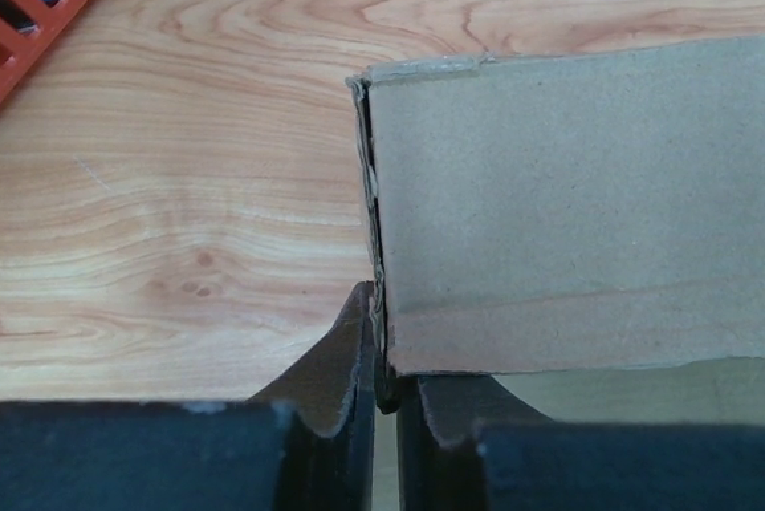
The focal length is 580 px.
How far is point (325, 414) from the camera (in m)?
0.070
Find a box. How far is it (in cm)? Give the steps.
Location: (666, 205)
Edges: (646, 49), (674, 363)
Size in the image = sqrt((674 - 646)**2 + (363 - 49)**2) = 315 px
Physical size ~ 5.6 cm
Distance from the camera = focal length * physical size / size in the image = 580 * 5.6 / 315 = 10.3 cm
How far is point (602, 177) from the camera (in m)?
0.099
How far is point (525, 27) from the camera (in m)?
0.215
